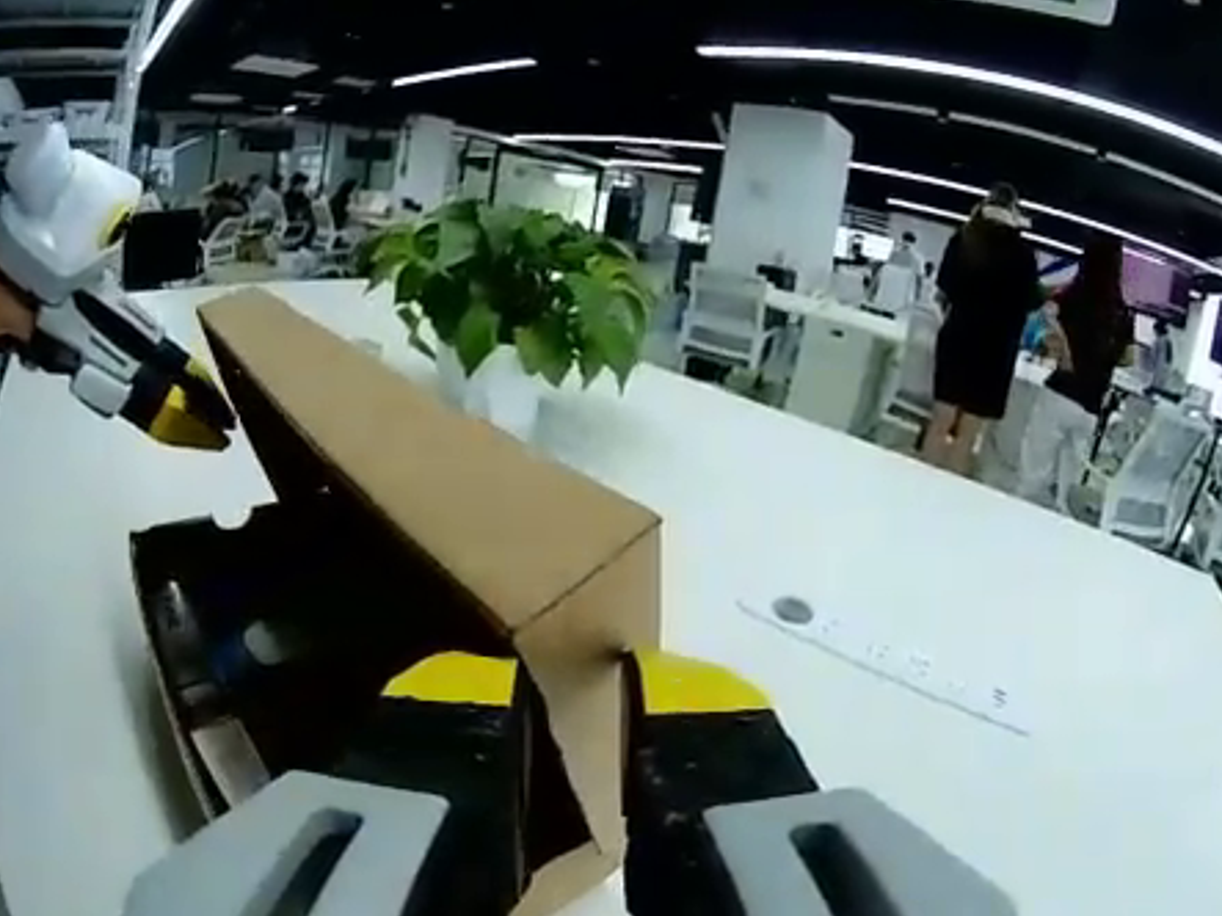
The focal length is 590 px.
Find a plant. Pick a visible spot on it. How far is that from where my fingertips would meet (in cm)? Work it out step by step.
Where the fingertips would meet: pixel (622, 612), depth ≈ 12.8 cm
Plant: pixel (484, 271), depth ≈ 64.9 cm
Ahead = object depth - fingertip depth = 64.9 - 12.8 = 52.1 cm
Right of the fingertips ≈ -11.3 cm
Down from the fingertips ≈ -17.1 cm
Straight-line distance = √(ahead² + right² + down²) = √(52.1² + (-11.3)² + (-17.1)²) = 56.0 cm
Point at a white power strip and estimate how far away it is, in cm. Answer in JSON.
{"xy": [964, 691], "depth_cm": 35.0}
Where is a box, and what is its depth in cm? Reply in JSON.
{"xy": [553, 566], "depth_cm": 10.7}
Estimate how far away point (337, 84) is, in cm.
542.7
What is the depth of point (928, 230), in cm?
527.6
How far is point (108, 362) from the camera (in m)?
0.22
